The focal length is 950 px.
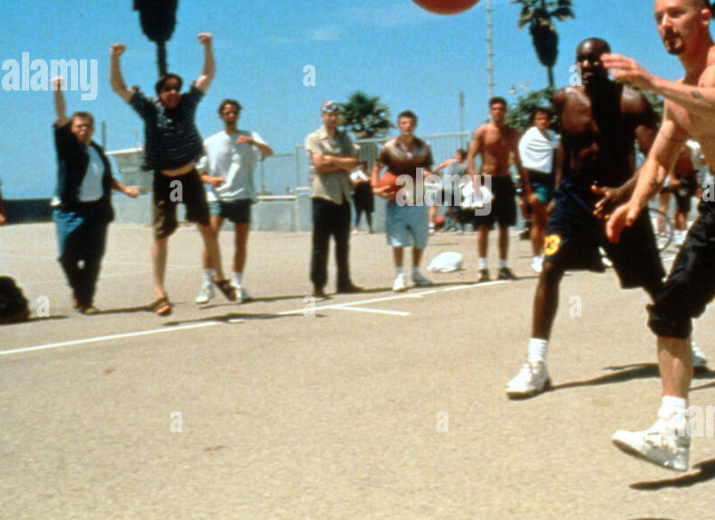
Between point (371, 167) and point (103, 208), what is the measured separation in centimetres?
1371

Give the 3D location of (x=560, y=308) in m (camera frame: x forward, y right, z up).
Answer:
(8.42, 1.81, -0.43)

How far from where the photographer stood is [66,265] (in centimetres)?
993

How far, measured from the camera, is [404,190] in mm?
10681

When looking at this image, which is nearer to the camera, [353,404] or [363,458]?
[363,458]

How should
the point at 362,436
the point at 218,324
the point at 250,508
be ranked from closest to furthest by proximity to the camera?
the point at 250,508 < the point at 362,436 < the point at 218,324

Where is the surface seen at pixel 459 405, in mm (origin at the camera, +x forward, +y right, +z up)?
(5019, 541, -769)

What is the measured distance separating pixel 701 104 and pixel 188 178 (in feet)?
20.6

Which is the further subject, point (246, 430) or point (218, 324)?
point (218, 324)

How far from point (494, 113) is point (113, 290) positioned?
519cm

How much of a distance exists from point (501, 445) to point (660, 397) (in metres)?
1.17

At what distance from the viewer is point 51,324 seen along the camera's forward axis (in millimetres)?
9206

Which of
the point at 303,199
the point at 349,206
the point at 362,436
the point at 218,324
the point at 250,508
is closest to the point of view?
the point at 250,508

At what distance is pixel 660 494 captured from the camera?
3524mm

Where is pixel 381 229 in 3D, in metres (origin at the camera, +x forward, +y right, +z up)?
(22.89, 0.57, 0.74)

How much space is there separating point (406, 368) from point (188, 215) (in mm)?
3819

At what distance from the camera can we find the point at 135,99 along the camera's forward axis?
28.2 ft

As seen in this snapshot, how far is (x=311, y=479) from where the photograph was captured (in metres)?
3.93

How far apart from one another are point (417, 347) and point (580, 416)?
87.9 inches

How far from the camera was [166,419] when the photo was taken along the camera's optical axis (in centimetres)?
507

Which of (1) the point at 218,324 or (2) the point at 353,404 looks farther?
(1) the point at 218,324

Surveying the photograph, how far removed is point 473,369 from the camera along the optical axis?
19.4 ft

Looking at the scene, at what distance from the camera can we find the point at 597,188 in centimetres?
509
